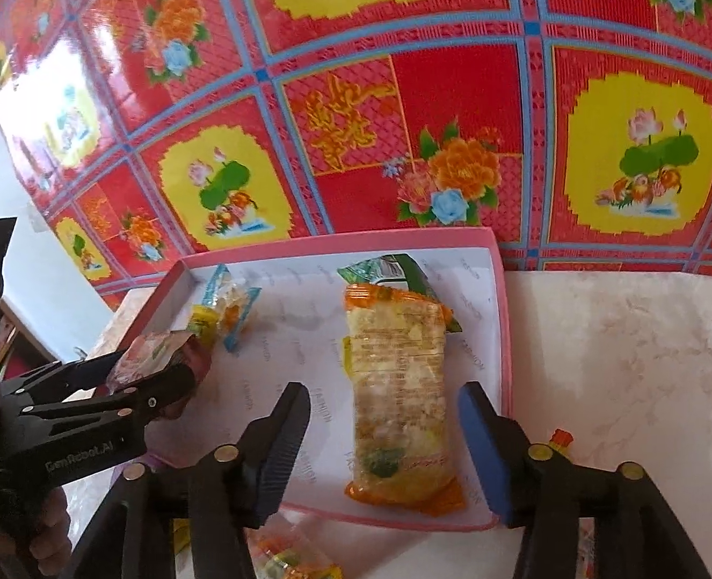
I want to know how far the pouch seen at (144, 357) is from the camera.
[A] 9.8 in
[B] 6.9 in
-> [B]
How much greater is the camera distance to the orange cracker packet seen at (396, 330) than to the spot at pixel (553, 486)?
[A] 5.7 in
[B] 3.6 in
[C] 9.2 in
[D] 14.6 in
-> [B]
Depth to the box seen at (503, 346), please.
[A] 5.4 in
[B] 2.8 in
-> [A]
